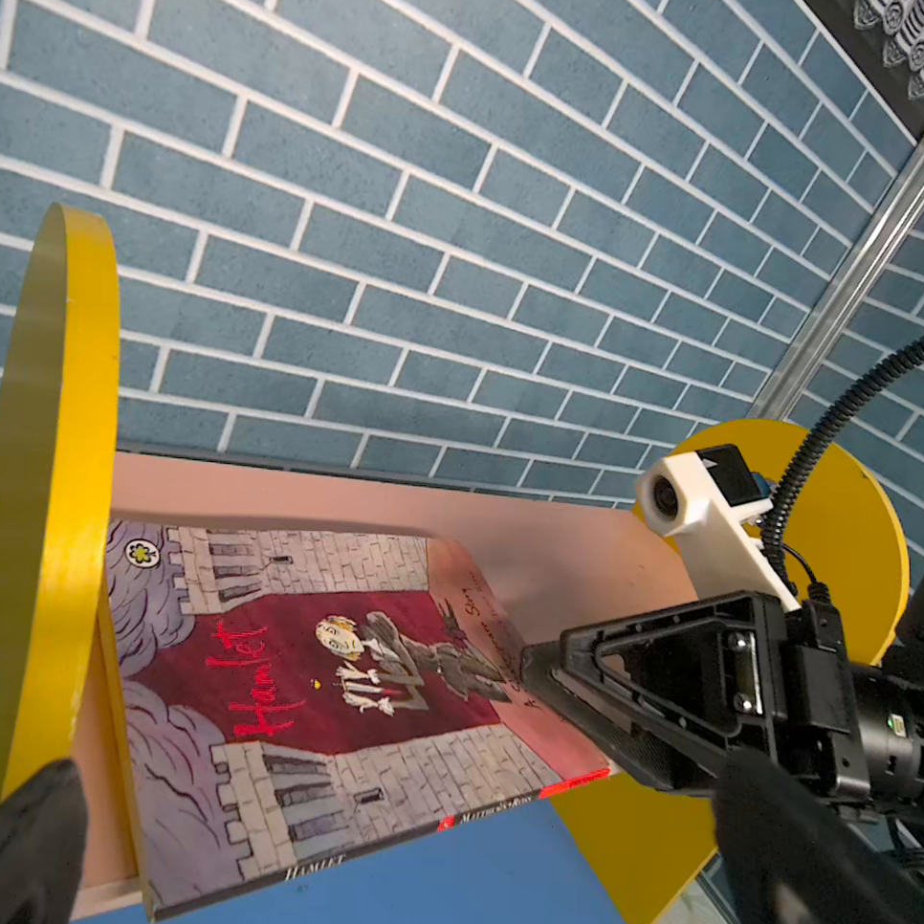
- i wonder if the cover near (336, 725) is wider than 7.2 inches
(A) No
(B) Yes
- A
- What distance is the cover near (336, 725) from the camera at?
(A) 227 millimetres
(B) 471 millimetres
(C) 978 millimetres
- A
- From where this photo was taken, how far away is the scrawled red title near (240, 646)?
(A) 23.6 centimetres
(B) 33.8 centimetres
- A
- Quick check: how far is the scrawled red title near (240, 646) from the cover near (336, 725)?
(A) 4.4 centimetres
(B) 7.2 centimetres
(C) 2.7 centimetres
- A
